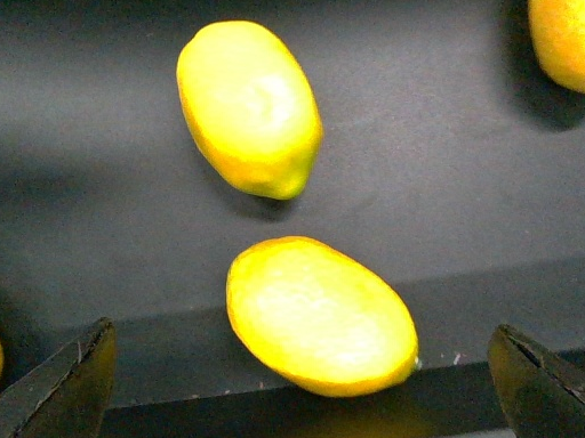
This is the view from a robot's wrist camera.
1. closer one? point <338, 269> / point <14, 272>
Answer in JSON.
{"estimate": "point <338, 269>"}
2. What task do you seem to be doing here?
Picking up fruit
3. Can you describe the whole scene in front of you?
Two bright yellow, lemon-like fruits lie on a dark grey surface, with part of another yellow-orange object at the top right edge. The tips of my dark gripper fingers show at the lower left and lower right. A darker strip runs across the lower part of the view.
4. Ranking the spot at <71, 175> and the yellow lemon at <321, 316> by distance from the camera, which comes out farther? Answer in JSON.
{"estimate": "spot at <71, 175>"}
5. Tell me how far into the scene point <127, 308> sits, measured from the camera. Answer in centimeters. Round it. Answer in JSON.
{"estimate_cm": 21}
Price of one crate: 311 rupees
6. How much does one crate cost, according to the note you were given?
311 rupees
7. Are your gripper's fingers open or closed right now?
Open
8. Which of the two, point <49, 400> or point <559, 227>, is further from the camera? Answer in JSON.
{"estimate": "point <559, 227>"}
